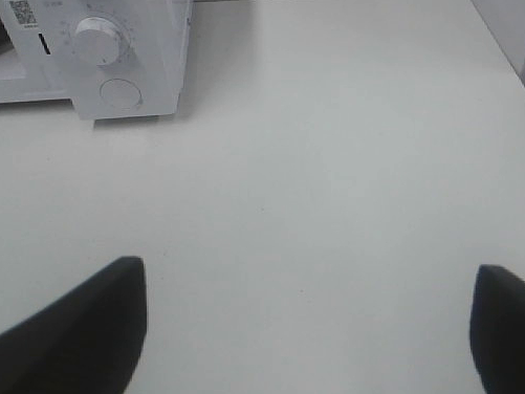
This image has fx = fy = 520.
* **the microwave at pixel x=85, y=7 offset from gripper (L/R):** Left: 176 mm.
* **vertical gripper jog to the microwave in wrist frame:** Up: 36 mm.
* **approach-axis distance from fingertips to the microwave:** 341 mm.
